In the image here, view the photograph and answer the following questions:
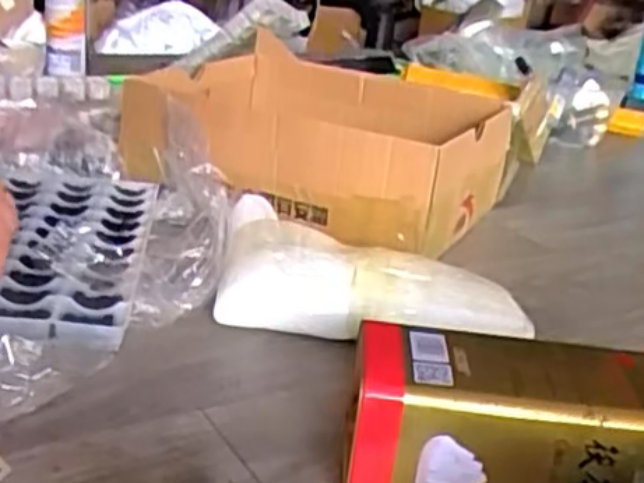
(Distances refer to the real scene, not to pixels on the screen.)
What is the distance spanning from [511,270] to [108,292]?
1.176 feet

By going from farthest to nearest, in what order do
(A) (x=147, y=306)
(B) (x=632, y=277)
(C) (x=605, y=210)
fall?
(C) (x=605, y=210) > (B) (x=632, y=277) > (A) (x=147, y=306)

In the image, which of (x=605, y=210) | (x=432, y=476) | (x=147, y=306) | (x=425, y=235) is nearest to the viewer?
(x=432, y=476)

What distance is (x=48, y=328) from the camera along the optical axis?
53.8 cm

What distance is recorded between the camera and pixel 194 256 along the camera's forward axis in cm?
67.3

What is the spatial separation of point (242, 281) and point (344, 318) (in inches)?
2.98

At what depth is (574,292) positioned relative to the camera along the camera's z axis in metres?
0.735

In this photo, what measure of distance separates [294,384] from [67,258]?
19.8 centimetres

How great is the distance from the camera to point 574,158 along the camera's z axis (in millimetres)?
1180

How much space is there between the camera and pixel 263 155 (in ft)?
2.479

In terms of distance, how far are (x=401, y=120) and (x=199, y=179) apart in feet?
1.238

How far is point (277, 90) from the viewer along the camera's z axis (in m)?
1.073

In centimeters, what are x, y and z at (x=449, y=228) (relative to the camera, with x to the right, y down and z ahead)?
(10.6, -1.1, 71.1)

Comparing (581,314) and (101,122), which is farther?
(101,122)

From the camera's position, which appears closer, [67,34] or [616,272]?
[616,272]

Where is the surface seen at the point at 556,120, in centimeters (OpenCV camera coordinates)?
(32.2, -16.5, 117.4)

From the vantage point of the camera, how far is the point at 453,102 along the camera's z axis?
930mm

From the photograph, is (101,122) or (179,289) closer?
(179,289)

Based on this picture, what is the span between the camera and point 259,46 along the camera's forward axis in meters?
1.054

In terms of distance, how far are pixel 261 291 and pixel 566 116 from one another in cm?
73.2

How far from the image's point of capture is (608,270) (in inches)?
31.33

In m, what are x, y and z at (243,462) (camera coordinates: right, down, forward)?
(-0.043, 0.123, 0.462)

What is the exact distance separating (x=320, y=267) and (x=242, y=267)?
0.181ft
